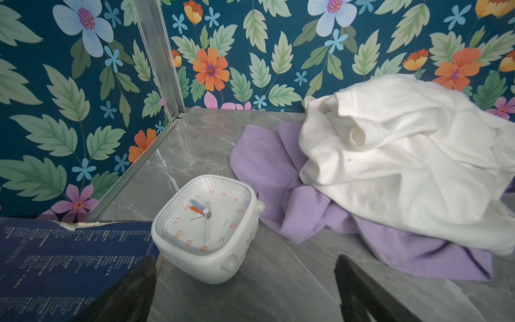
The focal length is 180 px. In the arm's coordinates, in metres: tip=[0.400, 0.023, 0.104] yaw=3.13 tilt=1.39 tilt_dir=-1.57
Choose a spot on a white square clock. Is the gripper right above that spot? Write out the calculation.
White square clock: pixel (204, 225)
Where the gripper would land: (249, 321)
Gap right in the image ≈ -0.042 m
Gap up in the image ≈ 0.061 m
Image right, in the arm's axes = (cos(yaw), sin(yaw)) = (cos(3.13), sin(3.13)) = (-1.000, 0.012)
Image up, in the arm's axes = (-sin(yaw), cos(yaw)) = (-0.012, -1.000)
Move = gap right * image right + gap up * image up = -0.042 * (-1.000, 0.012) + 0.061 * (-0.012, -1.000) = (0.041, -0.062) m
Target = tip + move = (0.400, 0.023) + (0.041, -0.062) = (0.441, -0.039) m
Distance to move = sqrt(0.041^2 + (-0.062)^2) = 0.074 m
Lined up (within 0.02 m)? 0.074 >= 0.02, so no
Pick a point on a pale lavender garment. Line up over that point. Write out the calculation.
Pale lavender garment: pixel (269, 159)
Where the gripper would land: (249, 321)
Gap right in the image ≈ 0.035 m
Gap up in the image ≈ 0.194 m
Image right, in the arm's axes = (cos(yaw), sin(yaw)) = (cos(3.13), sin(3.13)) = (-1.000, 0.012)
Image up, in the arm's axes = (-sin(yaw), cos(yaw)) = (-0.012, -1.000)
Move = gap right * image right + gap up * image up = 0.035 * (-1.000, 0.012) + 0.194 * (-0.012, -1.000) = (-0.037, -0.194) m
Target = tip + move = (0.400, 0.023) + (-0.037, -0.194) = (0.363, -0.171) m
Distance to move = sqrt((-0.037)^2 + (-0.194)^2) = 0.197 m
Lined up to begin with (within 0.02 m)? 0.197 >= 0.02, so no
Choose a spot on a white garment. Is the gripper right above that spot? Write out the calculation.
White garment: pixel (412, 157)
Where the gripper would land: (249, 321)
Gap right in the image ≈ 0.154 m
Gap up in the image ≈ 0.090 m
Image right, in the arm's axes = (cos(yaw), sin(yaw)) = (cos(3.13), sin(3.13)) = (-1.000, 0.012)
Image up, in the arm's axes = (-sin(yaw), cos(yaw)) = (-0.012, -1.000)
Move = gap right * image right + gap up * image up = 0.154 * (-1.000, 0.012) + 0.090 * (-0.012, -1.000) = (-0.155, -0.088) m
Target = tip + move = (0.400, 0.023) + (-0.155, -0.088) = (0.245, -0.065) m
Distance to move = sqrt((-0.155)^2 + (-0.088)^2) = 0.178 m
Lined up (within 0.02 m)? 0.178 >= 0.02, so no
